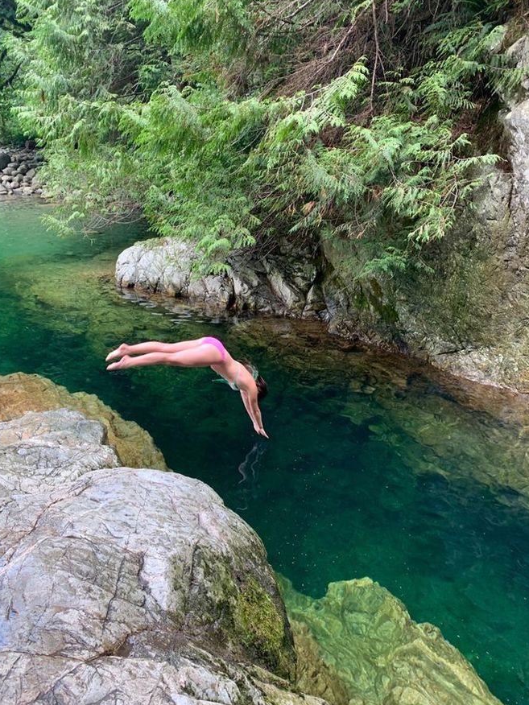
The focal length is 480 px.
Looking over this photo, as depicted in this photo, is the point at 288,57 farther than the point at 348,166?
Yes

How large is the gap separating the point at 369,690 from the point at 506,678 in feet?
4.10

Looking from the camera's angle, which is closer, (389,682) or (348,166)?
(389,682)

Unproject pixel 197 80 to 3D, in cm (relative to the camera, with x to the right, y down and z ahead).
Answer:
(-134, -547, 959)

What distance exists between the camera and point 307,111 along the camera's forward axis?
21.6 ft

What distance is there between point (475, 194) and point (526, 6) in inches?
113

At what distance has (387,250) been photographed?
8.18 m

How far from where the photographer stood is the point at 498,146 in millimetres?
7406

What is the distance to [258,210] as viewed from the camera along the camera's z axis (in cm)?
937

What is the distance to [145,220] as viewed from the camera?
65.6ft

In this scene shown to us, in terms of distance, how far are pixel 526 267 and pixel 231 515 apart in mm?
6239

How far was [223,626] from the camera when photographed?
9.26 feet

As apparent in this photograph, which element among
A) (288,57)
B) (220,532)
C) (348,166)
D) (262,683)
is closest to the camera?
(262,683)

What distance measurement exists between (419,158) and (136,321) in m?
6.69

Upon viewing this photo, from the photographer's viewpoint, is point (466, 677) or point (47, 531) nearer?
point (47, 531)

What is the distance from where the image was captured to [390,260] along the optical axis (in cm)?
788

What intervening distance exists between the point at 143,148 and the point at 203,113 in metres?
1.24

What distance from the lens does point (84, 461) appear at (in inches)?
174

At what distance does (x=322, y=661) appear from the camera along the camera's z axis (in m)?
3.54

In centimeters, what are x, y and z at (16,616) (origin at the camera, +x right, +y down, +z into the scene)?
(-118, 126, 234)

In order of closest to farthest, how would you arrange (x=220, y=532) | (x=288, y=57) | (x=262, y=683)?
1. (x=262, y=683)
2. (x=220, y=532)
3. (x=288, y=57)

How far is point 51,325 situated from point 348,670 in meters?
9.20

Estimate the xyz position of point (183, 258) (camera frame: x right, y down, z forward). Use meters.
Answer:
(-1.95, -2.28, 11.68)
